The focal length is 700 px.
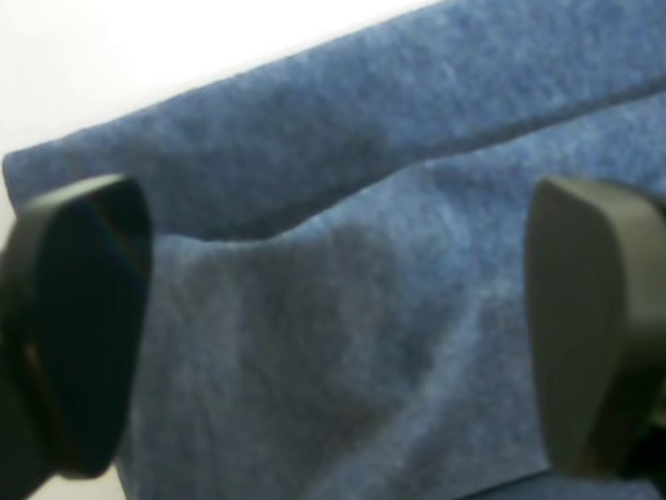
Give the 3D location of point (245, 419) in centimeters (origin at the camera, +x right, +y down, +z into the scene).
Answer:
(-2.1, 4.1, 17.1)

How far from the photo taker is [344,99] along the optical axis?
173 mm

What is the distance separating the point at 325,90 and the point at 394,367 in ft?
0.228

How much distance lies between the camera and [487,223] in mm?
167

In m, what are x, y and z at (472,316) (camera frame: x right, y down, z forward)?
(0.033, 0.016, 0.164)

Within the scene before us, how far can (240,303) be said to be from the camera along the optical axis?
0.172m

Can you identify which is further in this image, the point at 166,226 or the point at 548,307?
the point at 166,226

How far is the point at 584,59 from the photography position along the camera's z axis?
0.171 metres

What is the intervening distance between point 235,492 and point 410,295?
2.53 inches

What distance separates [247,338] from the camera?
0.171 metres

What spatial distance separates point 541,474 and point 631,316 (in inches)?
4.27

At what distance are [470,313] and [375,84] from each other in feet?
0.199

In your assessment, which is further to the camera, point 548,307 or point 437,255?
point 437,255

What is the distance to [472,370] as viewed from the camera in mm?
164

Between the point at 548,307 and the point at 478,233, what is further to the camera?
the point at 478,233

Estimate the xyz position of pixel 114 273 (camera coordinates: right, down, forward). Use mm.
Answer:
(-30, 3, 97)

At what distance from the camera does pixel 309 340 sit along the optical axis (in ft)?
0.555

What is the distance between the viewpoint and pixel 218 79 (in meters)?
0.177

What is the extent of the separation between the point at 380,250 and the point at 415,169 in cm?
2.1

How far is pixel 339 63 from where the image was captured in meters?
0.173

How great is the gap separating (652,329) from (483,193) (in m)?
0.100
